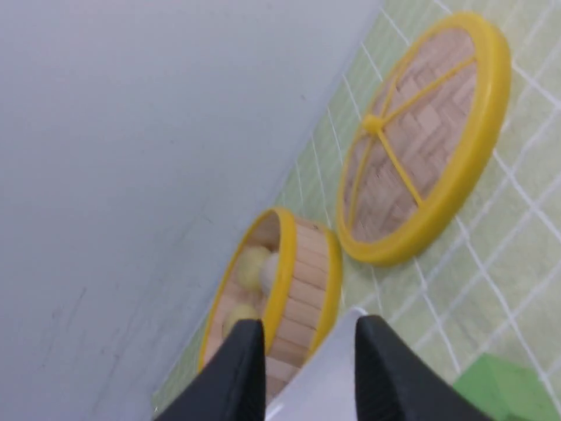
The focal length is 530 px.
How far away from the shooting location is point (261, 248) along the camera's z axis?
645mm

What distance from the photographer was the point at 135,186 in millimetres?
798

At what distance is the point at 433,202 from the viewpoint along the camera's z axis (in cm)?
39.0

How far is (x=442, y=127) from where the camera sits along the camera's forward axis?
15.98 inches

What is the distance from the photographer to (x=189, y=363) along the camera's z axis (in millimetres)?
903

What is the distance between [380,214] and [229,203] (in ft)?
1.445

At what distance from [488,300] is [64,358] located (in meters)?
0.789

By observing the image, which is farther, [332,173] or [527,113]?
[332,173]

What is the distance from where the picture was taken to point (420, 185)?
1.338ft

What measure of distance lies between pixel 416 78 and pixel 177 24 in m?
0.369

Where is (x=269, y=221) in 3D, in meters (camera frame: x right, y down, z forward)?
(-0.013, 0.013, 0.617)

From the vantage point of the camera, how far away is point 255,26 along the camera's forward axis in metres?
0.716

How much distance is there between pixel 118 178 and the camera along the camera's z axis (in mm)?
786

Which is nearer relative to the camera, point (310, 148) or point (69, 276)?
point (310, 148)

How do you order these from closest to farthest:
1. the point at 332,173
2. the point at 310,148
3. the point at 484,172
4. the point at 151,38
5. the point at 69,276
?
the point at 484,172, the point at 332,173, the point at 151,38, the point at 310,148, the point at 69,276

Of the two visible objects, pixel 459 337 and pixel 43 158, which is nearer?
pixel 459 337

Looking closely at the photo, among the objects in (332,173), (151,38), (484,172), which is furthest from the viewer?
(151,38)

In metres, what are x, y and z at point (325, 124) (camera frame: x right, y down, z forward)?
(0.065, -0.123, 0.757)

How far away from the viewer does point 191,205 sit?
837mm

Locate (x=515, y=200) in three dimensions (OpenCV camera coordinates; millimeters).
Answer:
(148, -6, 335)

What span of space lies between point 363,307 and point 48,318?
0.606m

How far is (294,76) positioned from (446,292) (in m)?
0.480

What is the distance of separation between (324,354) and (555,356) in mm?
212
